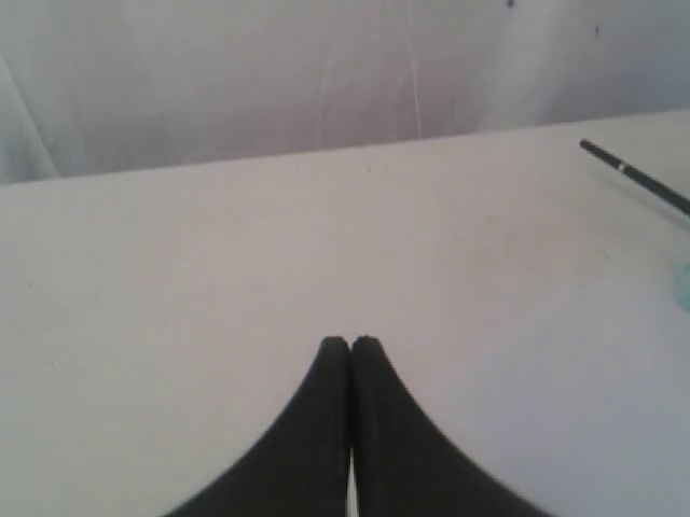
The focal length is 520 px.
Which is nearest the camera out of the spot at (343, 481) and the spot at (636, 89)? spot at (343, 481)
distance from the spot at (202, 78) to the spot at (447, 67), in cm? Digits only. 33.4
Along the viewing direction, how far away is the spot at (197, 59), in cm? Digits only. 66.0
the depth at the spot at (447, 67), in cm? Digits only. 72.6
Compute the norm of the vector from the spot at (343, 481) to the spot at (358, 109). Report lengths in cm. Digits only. 70.3
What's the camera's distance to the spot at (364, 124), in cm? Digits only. 75.2
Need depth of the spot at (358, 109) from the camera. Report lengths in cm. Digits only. 73.7
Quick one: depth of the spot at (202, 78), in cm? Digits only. 67.3
